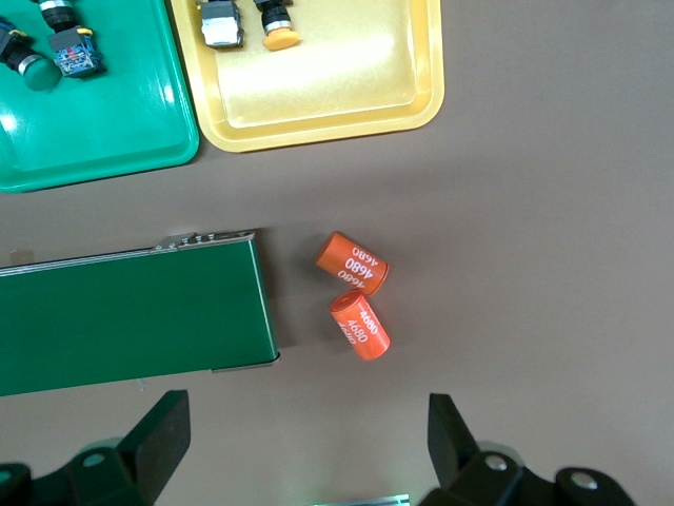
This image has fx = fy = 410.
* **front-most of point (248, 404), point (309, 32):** point (309, 32)
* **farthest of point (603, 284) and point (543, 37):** point (603, 284)
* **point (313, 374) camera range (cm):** 57
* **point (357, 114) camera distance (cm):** 46
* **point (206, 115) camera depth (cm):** 43
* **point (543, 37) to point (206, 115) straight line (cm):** 37
